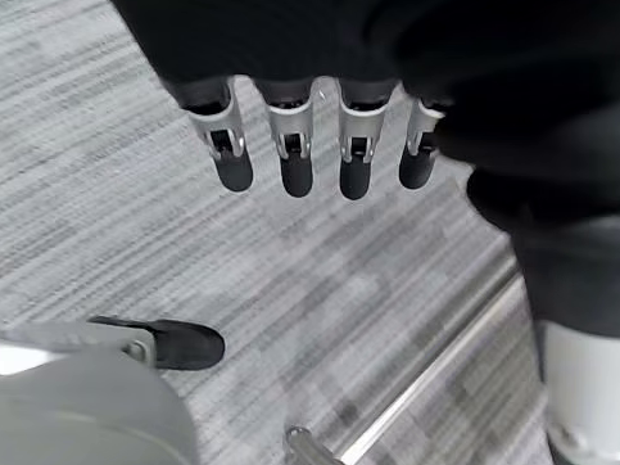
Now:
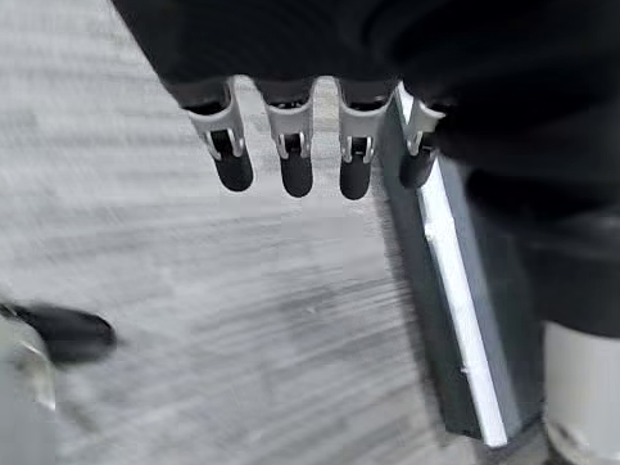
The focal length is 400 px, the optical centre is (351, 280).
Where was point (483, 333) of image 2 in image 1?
hidden
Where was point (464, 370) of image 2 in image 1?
hidden
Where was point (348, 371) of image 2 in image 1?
hidden
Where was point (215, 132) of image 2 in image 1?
on the gripper
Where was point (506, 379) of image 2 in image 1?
hidden
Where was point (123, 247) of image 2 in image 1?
[101, 69]
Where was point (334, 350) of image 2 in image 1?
hidden
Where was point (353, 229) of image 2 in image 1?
out of view
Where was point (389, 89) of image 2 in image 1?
on the gripper
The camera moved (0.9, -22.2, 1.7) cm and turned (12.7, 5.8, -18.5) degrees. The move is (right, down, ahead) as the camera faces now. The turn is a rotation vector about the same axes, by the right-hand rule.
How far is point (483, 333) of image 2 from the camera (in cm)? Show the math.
Match in image 1: hidden, so can't triangulate
Estimated depth ≈ 68.8 cm
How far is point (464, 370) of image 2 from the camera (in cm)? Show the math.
Match in image 1: hidden, so can't triangulate
Estimated depth ≈ 75.2 cm
